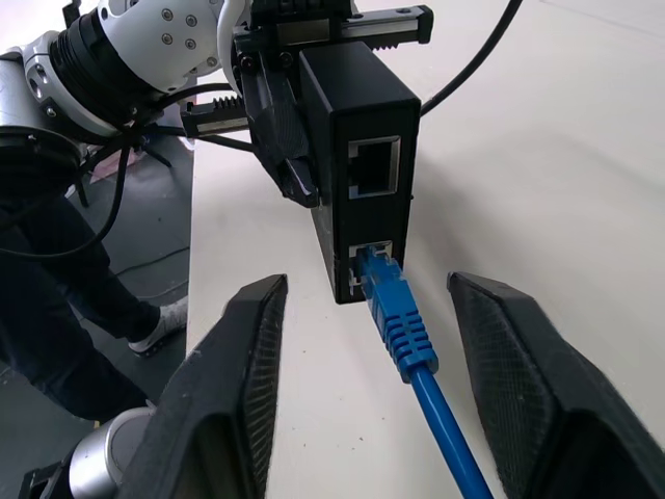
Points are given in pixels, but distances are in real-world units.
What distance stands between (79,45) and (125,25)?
0.096 ft

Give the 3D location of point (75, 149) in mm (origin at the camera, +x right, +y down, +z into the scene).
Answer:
(-149, -59, 240)

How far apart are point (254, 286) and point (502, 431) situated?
6.2 centimetres

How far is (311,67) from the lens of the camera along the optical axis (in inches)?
4.57

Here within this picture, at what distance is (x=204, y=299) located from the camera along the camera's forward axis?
24.8 cm

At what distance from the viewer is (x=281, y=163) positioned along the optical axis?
0.395ft

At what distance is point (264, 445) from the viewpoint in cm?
7.2

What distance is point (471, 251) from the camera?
0.238 meters

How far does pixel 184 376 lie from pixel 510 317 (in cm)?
5.6

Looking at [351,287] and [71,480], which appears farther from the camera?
[71,480]

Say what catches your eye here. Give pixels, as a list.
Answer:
- blue Ethernet cable [403, 321]

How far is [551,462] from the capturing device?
62 millimetres

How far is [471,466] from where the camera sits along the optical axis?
0.076 metres

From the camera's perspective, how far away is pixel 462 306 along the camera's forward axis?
101 mm

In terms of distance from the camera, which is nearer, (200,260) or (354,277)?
(354,277)

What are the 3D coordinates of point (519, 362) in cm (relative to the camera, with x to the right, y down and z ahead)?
(3.1, 1.8, 6.6)

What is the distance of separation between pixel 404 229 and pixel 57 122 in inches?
8.45

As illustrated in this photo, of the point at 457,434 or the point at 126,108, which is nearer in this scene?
the point at 457,434
